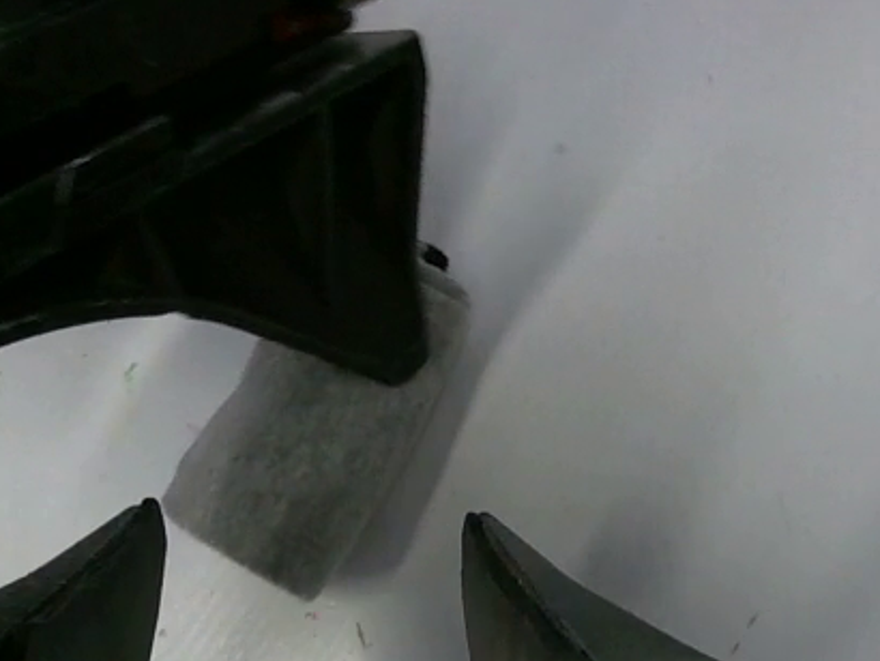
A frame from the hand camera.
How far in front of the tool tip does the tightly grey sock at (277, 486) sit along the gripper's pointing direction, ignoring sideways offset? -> 2.8 cm
